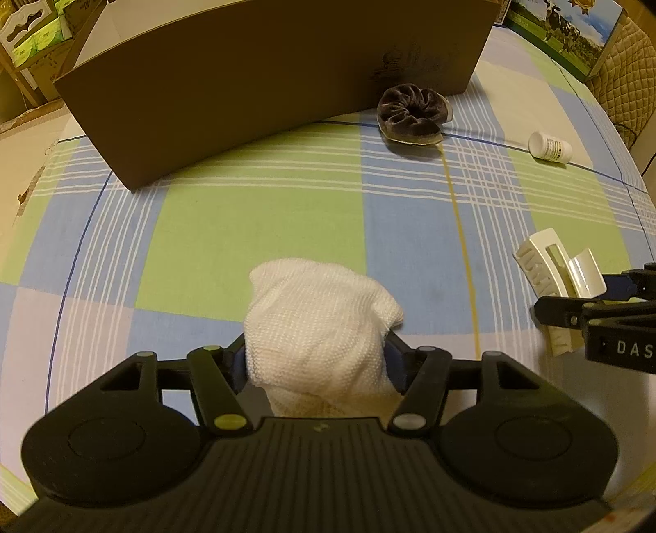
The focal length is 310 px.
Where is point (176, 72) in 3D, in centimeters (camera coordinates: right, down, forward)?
(-8.2, -11.0, 12.6)

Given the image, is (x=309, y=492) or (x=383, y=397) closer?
(x=309, y=492)

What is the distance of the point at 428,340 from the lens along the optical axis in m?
0.171

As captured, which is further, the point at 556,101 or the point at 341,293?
the point at 556,101

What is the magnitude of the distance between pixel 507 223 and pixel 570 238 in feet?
0.222

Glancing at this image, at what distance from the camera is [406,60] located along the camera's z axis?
0.187m

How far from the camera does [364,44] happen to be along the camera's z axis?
161 millimetres

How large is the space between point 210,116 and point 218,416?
0.179 metres

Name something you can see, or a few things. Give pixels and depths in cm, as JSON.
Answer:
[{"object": "white knitted cloth", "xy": [324, 324], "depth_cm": 12.8}, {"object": "brown cardboard box", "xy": [254, 82], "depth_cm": 16.1}, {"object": "dark velvet scrunchie", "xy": [414, 113], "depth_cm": 20.7}]

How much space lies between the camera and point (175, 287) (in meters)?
0.169

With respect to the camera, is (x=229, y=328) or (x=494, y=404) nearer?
(x=494, y=404)

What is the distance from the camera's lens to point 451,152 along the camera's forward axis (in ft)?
0.723

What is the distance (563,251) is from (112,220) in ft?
1.038

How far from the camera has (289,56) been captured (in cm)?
15.2

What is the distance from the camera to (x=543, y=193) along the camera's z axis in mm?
214

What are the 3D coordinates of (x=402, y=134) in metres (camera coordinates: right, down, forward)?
(0.051, -0.100, 0.199)

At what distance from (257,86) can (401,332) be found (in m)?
0.173

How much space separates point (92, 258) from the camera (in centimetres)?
17.1
